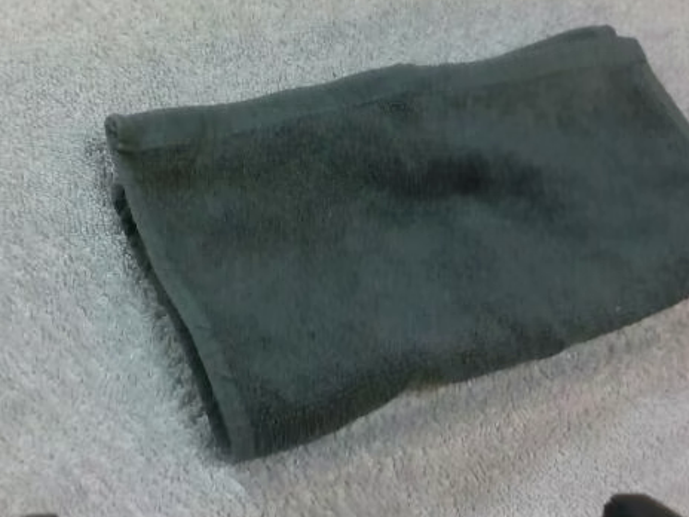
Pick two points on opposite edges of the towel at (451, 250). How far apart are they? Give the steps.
Real size ≈ 14.3 cm
Edge pixels: (387, 68), (494, 371)
Apparent size = sqrt((494 - 387)^2 + (371 - 68)^2) = 321 px
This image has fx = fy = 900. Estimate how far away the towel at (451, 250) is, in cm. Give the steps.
Depth = focal length * real size / apparent size = 900 * 14.3 / 321 = 40.1 cm
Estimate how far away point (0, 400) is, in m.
0.311
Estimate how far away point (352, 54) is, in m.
0.418
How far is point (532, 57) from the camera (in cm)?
44.5
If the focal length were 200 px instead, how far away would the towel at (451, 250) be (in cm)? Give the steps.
Depth = focal length * real size / apparent size = 200 * 14.3 / 321 = 8.9 cm
